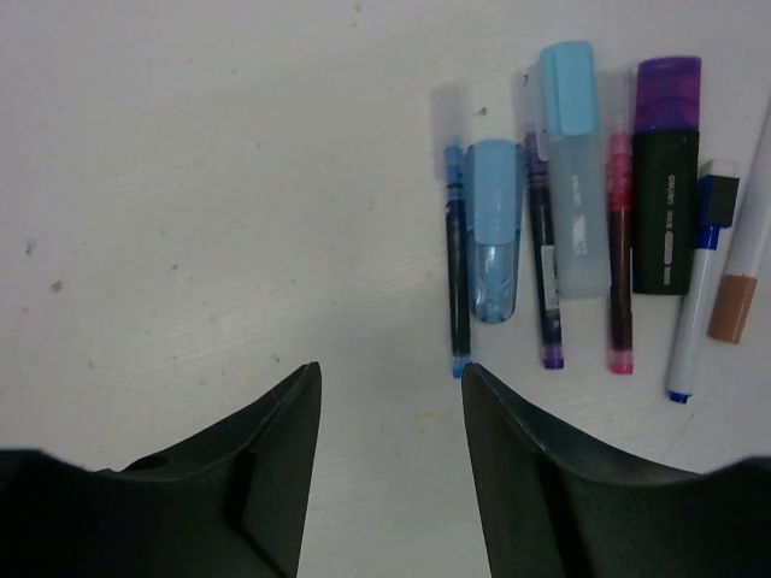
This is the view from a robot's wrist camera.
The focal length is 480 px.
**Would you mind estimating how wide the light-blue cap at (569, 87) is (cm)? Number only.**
2.3

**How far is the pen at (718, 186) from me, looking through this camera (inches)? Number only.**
8.2

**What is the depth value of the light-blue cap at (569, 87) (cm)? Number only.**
21.2

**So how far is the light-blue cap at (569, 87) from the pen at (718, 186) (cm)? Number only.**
8.0

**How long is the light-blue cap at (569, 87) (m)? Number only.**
0.043

